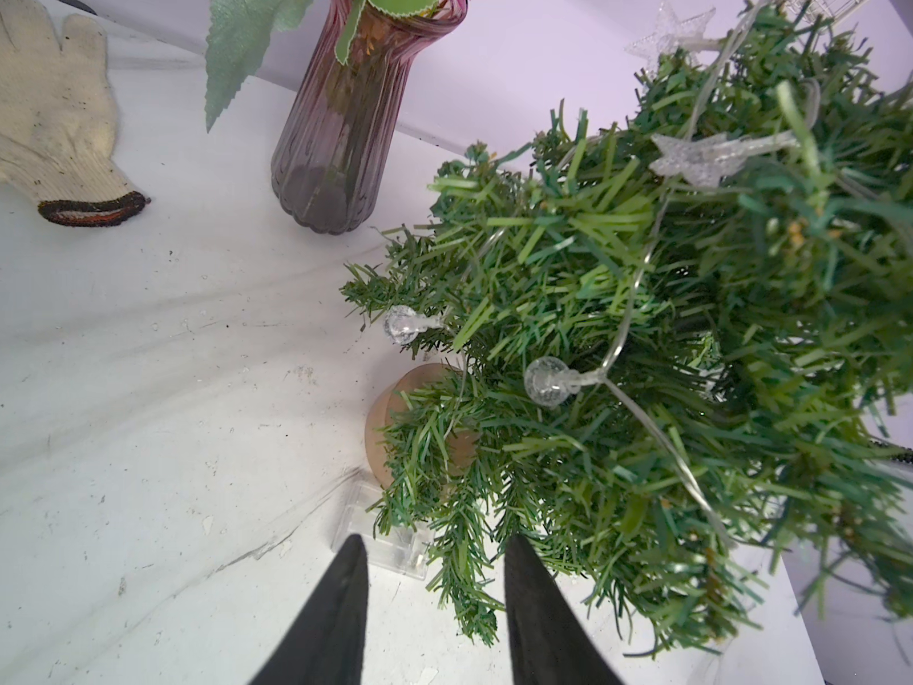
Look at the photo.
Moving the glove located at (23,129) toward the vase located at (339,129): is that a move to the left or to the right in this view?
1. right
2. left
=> 1
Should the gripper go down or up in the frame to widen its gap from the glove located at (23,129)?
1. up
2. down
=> 2
